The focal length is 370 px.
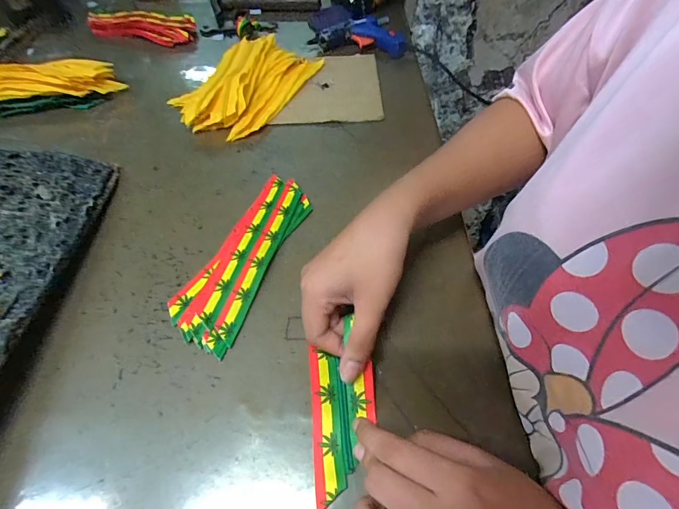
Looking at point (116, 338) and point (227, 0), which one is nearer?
point (116, 338)

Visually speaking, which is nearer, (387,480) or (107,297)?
(387,480)

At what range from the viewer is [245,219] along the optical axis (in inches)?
14.63

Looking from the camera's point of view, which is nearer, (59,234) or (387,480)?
(387,480)

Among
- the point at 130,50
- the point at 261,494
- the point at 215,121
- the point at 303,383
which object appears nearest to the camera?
the point at 261,494

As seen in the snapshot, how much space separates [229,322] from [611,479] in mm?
257

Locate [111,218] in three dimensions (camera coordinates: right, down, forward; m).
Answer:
(-0.232, -0.037, 0.375)

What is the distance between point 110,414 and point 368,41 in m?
0.570

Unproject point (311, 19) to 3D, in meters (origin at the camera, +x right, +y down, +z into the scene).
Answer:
(-0.049, -0.407, 0.639)

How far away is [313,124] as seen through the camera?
0.466 meters

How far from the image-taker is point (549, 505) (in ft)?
0.659

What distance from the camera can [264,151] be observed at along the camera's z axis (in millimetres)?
441

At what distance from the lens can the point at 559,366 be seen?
21.2 centimetres

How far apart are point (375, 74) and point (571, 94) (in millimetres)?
305

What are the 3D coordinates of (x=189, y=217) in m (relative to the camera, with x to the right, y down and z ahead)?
(-0.154, -0.038, 0.380)

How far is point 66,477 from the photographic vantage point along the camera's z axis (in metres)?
0.247

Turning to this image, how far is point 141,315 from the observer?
31.6cm

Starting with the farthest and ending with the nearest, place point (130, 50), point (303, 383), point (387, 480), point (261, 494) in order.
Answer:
point (130, 50) → point (303, 383) → point (261, 494) → point (387, 480)

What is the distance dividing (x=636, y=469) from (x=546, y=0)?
0.563 meters

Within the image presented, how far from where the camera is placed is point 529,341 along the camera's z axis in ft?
0.746

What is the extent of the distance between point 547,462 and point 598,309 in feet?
0.380

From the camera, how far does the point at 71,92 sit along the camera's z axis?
1.583ft

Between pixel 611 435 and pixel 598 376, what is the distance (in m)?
0.030
